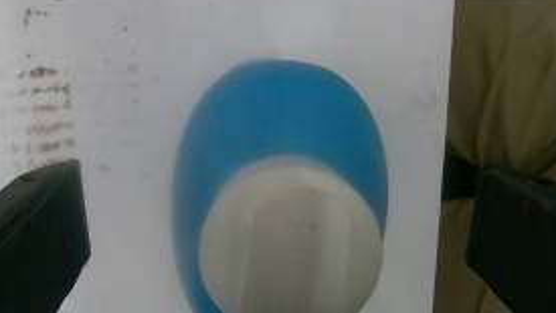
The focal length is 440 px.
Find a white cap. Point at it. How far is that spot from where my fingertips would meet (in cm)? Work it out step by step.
Where the fingertips would meet: at (270, 181), depth ≈ 11.4 cm
White cap: at (292, 259), depth ≈ 6.9 cm
Forward = object depth - fingertip depth = 6.9 - 11.4 = -4.5 cm
Right of the fingertips ≈ 0.0 cm
Down from the fingertips ≈ 0.9 cm
Total distance = √(forward² + right² + down²) = √((-4.5)² + 0.0² + 0.9²) = 4.6 cm
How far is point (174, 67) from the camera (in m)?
0.249
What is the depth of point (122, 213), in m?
0.264
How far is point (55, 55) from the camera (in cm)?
24.6
